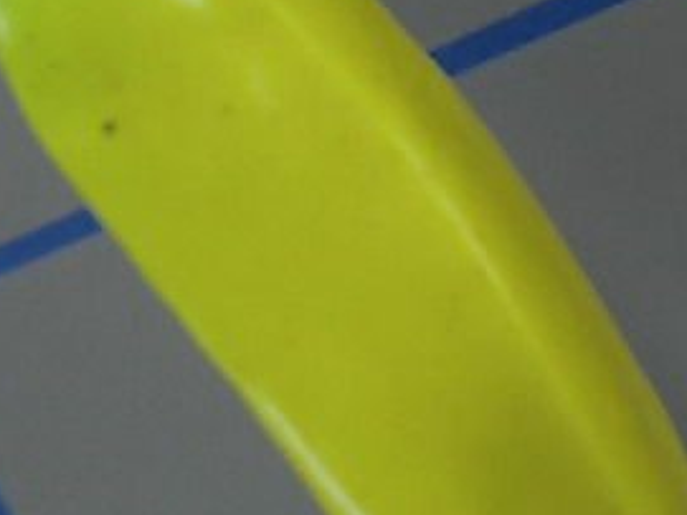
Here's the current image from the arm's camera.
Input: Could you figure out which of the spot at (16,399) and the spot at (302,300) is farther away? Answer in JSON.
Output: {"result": "spot at (16,399)"}
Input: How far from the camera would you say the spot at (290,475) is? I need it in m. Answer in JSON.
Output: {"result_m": 0.419}
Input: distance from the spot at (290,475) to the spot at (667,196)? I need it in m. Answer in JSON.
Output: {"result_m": 0.167}
